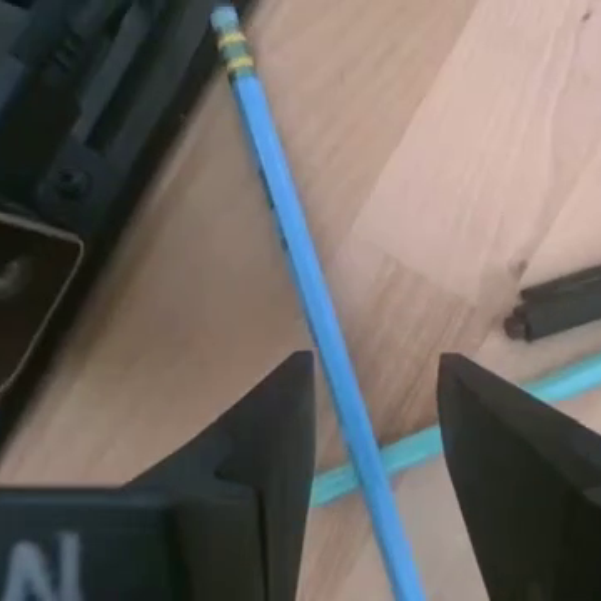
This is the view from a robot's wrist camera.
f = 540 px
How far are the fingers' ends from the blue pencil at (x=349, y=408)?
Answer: 0.030m.
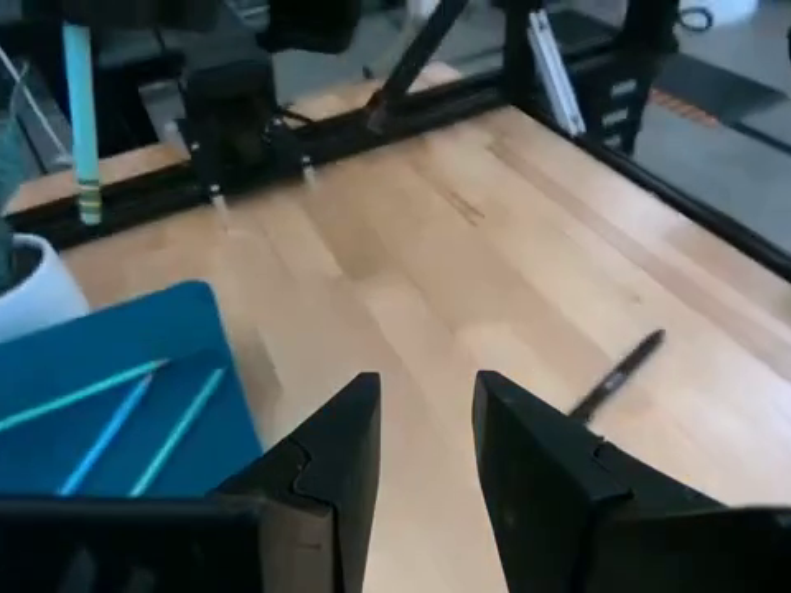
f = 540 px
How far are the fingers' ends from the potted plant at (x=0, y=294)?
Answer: 0.436m.
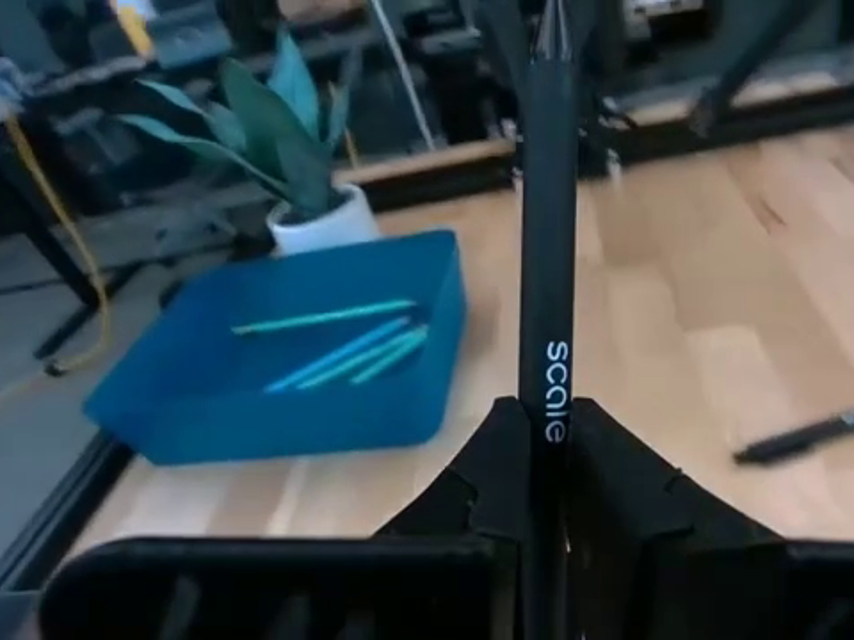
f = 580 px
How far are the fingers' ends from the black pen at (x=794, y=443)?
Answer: 0.265m.
